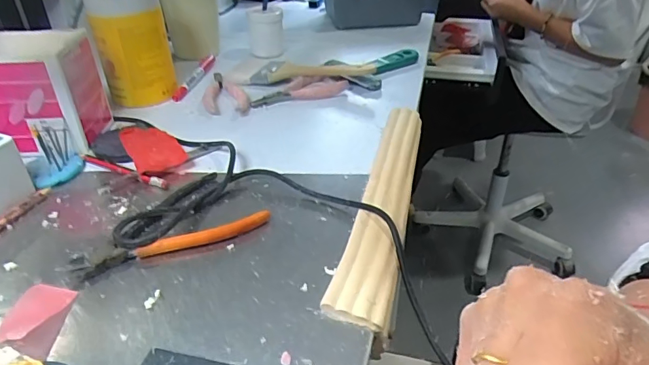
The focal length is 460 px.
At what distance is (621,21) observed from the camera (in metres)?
0.968

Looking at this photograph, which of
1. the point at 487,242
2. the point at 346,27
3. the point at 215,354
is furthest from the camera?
the point at 487,242

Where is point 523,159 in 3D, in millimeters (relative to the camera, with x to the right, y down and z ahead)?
(762, -87, 1778)

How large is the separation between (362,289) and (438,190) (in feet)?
4.696

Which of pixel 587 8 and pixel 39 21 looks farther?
pixel 587 8

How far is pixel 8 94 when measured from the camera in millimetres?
429

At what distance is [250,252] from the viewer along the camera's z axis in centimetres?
35.5

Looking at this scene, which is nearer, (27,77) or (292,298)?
(292,298)

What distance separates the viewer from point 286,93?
1.885 ft

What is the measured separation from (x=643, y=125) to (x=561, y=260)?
3.198 feet

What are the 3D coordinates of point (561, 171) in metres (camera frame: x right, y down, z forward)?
(0.931, -0.042, 1.824)

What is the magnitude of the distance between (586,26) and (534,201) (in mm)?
740

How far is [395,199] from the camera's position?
0.406m

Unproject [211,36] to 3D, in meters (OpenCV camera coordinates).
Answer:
(-0.183, -0.237, 0.749)

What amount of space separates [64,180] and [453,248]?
4.014ft

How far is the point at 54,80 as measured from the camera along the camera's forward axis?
424mm

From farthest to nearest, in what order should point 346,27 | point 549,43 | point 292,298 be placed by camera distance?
point 549,43 → point 346,27 → point 292,298

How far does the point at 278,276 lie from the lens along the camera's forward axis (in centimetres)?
33.3

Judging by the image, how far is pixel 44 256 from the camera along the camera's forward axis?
349 mm

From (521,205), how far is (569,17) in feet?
2.254

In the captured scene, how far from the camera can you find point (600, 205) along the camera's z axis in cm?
185.1

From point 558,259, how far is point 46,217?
54.47 inches
